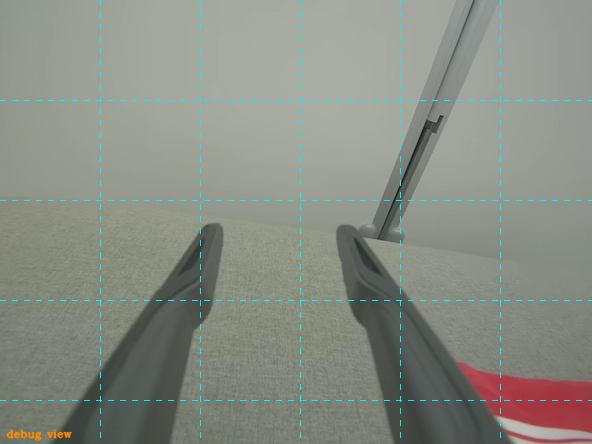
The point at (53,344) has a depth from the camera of 7.4 in.
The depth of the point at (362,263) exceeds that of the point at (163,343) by 0.9 in.
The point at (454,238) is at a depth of 29.2 in.
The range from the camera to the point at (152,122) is 22.9 in.
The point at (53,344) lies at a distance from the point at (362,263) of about 8.4 in.
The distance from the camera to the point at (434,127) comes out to 24.0 in.
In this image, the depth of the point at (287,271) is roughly 11.8 in.
